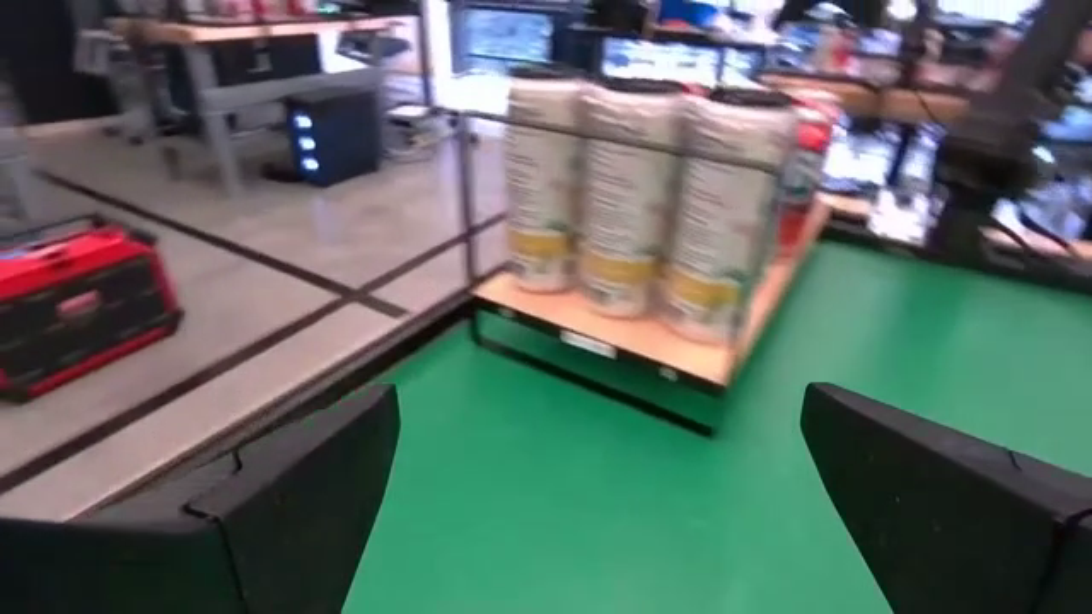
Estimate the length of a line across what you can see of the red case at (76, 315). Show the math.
Real size ≈ 46.7 cm
Opposite edges: (40, 229), (98, 367)
Size in the image = √((98 − 40)² + (367 − 229)²) = 150 px
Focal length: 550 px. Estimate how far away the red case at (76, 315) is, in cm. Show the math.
Distance = focal length × real size / size in the image = 550 × 46.7 / 150 = 171.2 cm
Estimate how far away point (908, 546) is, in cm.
8.0
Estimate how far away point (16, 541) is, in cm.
3.8
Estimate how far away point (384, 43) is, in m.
3.159
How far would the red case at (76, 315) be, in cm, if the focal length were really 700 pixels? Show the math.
Distance = focal length × real size / size in the image = 700 × 46.7 / 150 = 217.9 cm
